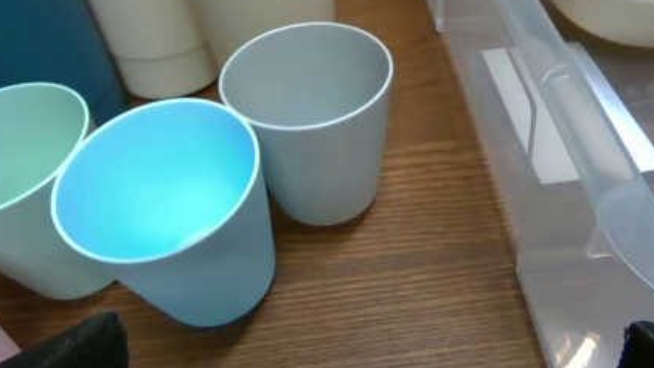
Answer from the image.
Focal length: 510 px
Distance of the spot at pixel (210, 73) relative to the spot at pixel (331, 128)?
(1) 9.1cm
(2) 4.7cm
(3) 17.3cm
(3) 17.3cm
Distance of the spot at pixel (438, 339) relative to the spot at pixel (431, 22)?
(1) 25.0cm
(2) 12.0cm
(1) 25.0cm
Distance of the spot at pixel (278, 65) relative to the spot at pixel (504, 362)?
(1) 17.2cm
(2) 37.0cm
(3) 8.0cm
(1) 17.2cm
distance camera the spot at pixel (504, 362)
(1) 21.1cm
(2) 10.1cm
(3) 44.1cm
(1) 21.1cm
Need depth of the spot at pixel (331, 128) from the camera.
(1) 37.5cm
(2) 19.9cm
(2) 19.9cm
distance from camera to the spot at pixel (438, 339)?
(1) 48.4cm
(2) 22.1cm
(2) 22.1cm
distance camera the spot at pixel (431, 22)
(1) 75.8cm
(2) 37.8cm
(2) 37.8cm
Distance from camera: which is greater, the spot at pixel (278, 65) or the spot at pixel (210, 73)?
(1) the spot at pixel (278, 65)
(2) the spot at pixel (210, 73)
(2) the spot at pixel (210, 73)
